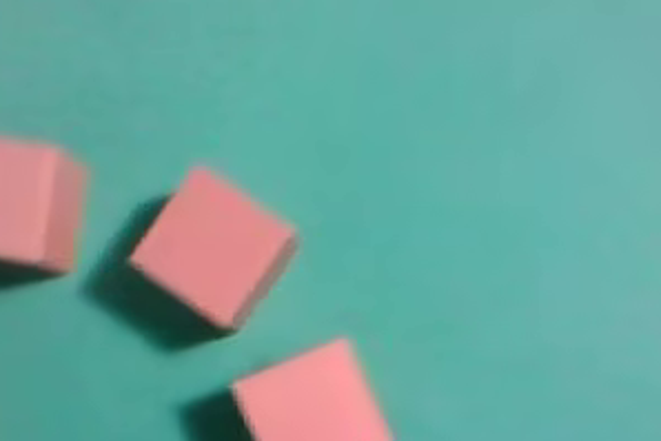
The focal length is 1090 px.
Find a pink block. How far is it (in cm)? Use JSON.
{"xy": [214, 249], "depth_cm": 27.1}
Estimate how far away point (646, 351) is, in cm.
28.5
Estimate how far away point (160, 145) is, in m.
0.300
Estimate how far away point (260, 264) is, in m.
0.270
